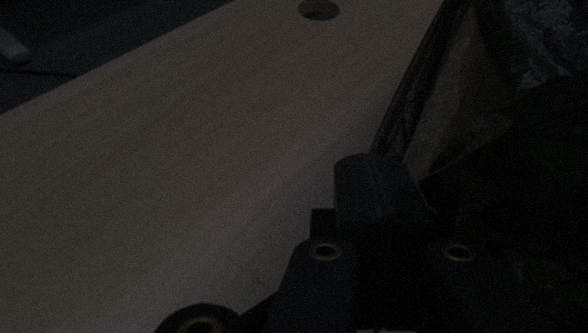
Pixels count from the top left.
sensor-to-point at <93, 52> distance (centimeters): 146.8
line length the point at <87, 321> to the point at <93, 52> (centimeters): 144.1
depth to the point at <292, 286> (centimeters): 6.6
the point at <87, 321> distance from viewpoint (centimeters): 24.9
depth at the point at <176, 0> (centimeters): 168.2
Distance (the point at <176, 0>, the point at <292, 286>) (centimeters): 182.9
